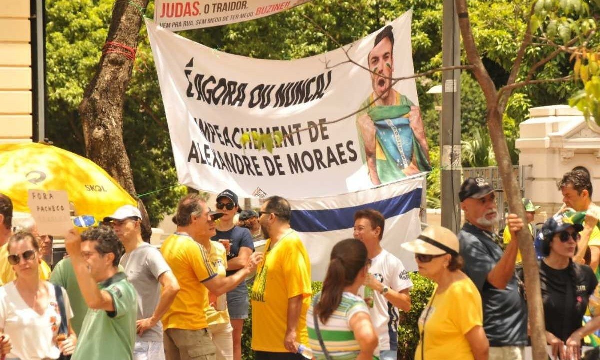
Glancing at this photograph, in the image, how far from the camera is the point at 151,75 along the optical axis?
52.0 metres

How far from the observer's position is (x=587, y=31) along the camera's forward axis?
1100 cm

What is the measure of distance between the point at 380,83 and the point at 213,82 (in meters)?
1.64

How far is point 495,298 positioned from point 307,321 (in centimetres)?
168

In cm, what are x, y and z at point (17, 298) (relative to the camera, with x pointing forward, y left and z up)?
(1224, 175, -74)

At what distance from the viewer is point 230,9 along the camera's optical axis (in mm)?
20391

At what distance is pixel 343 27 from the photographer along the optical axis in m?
50.8

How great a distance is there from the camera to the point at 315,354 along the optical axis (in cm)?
1089

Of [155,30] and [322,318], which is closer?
[322,318]

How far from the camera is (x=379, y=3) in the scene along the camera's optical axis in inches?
2018

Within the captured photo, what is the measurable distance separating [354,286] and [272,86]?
28.0ft

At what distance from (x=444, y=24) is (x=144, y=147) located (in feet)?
128

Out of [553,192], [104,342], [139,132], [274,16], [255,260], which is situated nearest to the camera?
[104,342]

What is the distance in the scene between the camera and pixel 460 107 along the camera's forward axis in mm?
18969

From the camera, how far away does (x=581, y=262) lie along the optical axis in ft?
52.0

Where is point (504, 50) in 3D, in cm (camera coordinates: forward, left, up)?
(4347, -450, 285)

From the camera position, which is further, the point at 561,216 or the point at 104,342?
the point at 561,216

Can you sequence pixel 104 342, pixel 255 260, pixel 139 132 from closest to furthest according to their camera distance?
pixel 104 342 → pixel 255 260 → pixel 139 132

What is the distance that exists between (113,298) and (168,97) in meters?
8.03

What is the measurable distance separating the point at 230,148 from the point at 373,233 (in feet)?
16.4

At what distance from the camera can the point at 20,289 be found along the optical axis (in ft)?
40.3

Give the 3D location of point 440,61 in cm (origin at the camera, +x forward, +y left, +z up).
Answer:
(4553, -324, 274)

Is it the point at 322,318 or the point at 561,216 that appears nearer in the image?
the point at 322,318
